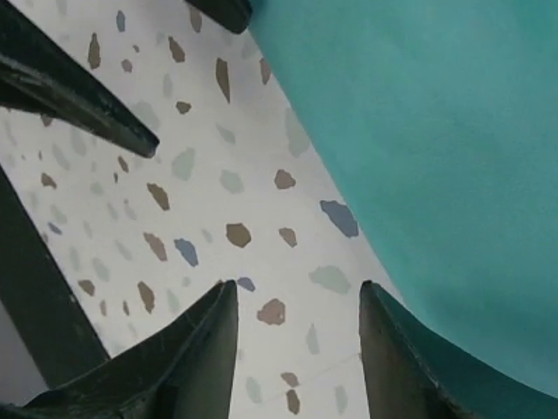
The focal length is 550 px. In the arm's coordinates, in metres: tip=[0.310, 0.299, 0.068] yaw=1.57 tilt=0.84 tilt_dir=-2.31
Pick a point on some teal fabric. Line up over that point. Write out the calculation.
Teal fabric: pixel (505, 62)
Where the gripper would land: (409, 234)
Error right in the picture ≈ 0.027 m
Error up in the picture ≈ 0.059 m
Picture right, in the arm's axes = (cos(yaw), sin(yaw)) = (cos(1.57), sin(1.57)) = (0.001, 1.000)
Picture up, in the arm's axes = (-sin(yaw), cos(yaw)) = (-1.000, 0.001)
Move = error right × picture right + error up × picture up = 0.027 × (0.001, 1.000) + 0.059 × (-1.000, 0.001) = (-0.059, 0.027) m
New position = tip + move = (0.310, 0.299) + (-0.059, 0.027) = (0.251, 0.326) m
Length of the move = √((-0.059)² + 0.027²) = 0.065 m
Lined up to begin with (within 0.02 m)? 0.065 ≥ 0.02, so no
